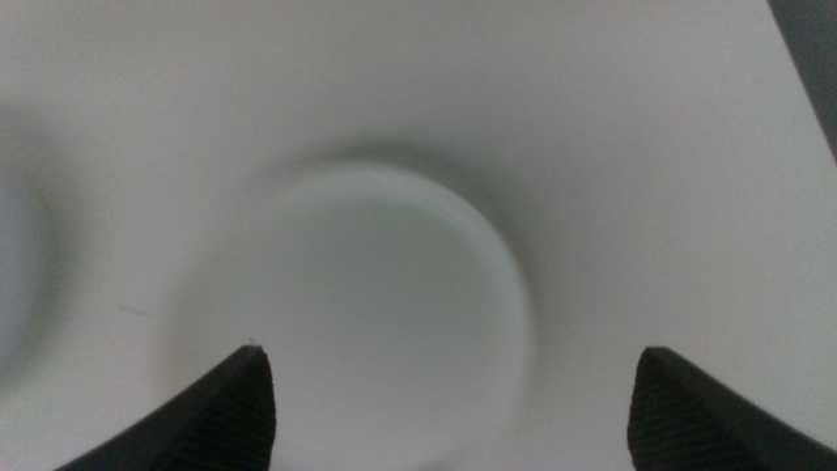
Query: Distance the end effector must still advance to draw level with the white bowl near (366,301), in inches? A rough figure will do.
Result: 7 in
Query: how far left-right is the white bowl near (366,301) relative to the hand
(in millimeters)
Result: Left: 33 mm
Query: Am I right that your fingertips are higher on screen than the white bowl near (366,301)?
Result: No
